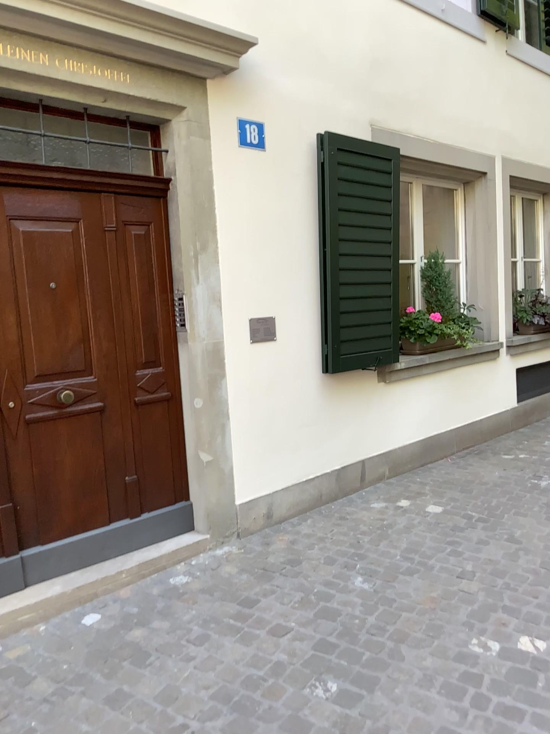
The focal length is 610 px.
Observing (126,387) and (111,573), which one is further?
(126,387)

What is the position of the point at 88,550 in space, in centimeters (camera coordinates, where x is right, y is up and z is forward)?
(-94, -93, 307)

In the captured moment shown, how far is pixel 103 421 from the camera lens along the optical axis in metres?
3.16

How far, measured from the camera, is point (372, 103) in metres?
4.28

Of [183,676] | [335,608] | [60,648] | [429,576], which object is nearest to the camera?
[183,676]

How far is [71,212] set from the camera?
2988mm

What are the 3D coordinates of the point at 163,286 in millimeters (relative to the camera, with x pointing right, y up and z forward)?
(-625, 432, 3377)

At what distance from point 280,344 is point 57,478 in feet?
4.95

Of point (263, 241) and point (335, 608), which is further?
point (263, 241)

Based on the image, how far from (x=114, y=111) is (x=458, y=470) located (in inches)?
134

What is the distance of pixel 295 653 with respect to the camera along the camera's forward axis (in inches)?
95.5

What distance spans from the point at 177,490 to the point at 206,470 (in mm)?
206

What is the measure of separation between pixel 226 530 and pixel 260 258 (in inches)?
63.3

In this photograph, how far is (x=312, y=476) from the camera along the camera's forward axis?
398 centimetres

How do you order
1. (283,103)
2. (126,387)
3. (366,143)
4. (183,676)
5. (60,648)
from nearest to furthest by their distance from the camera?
(183,676), (60,648), (126,387), (283,103), (366,143)

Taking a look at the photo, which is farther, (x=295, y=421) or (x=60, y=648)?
(x=295, y=421)

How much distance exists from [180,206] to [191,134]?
0.38 metres

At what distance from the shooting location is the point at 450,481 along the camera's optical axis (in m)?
4.37

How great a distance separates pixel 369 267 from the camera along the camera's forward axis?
13.6 ft

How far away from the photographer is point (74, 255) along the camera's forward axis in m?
3.02

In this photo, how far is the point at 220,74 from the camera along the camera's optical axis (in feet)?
10.8

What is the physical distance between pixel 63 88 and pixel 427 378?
3.30 meters

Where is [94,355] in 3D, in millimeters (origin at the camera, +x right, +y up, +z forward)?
(-928, 48, 3117)
